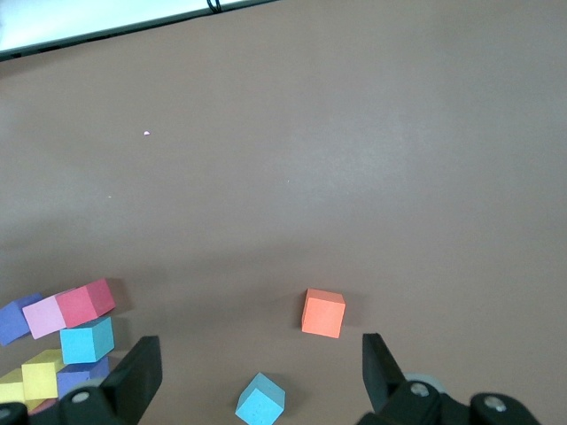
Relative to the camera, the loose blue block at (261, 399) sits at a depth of 575 mm.
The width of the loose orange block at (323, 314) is 65 mm.
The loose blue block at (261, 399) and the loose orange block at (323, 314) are 181 mm apart.
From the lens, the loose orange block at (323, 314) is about 563 mm away.
